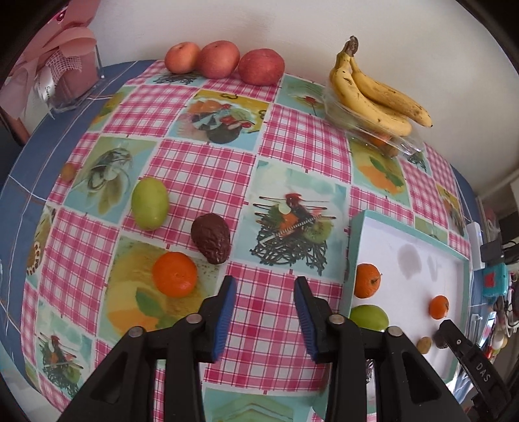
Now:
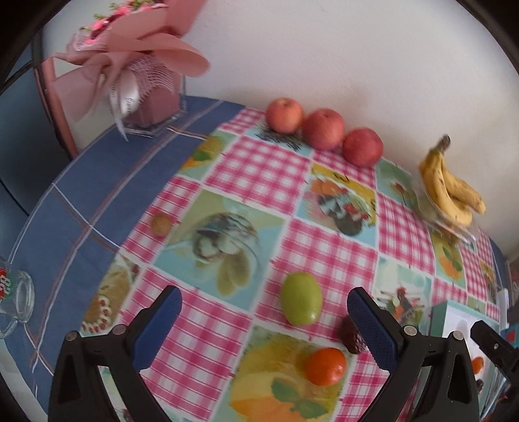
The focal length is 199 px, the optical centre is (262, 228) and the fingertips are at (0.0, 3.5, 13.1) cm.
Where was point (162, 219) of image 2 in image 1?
[72, 169]
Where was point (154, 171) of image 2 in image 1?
[71, 135]
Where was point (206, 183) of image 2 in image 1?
[104, 131]
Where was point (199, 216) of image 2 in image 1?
[94, 157]
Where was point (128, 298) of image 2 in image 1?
[49, 236]
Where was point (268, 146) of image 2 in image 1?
[160, 87]
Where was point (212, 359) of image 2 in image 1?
[93, 272]
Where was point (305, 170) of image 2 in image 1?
[188, 97]
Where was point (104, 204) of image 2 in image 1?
[39, 173]
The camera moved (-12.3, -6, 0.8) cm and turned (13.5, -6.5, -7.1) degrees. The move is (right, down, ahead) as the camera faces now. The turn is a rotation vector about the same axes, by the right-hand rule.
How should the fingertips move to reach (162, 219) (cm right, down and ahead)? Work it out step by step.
Match in image 1: (72, 169)
Lens distortion: too large to triangulate
Depth by eye ≈ 19.5 cm
Right of the camera ≈ -10.8 cm
Down from the camera ≈ -0.9 cm
Offset = (right, down, depth) - fingertips = (-10.8, -0.9, 19.5) - (0.0, 3.5, 13.1) = (-10.8, -4.4, 6.4) cm
Between the fingers? no
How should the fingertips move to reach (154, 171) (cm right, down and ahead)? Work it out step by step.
Match in image 1: (71, 135)
Lens distortion: too large to triangulate
Depth by eye ≈ 25.5 cm
Right of the camera ≈ -16.0 cm
Down from the camera ≈ -8.4 cm
Offset = (right, down, depth) - fingertips = (-16.0, -8.4, 25.5) - (0.0, 3.5, 13.1) = (-16.0, -11.9, 12.4) cm
Between the fingers? no
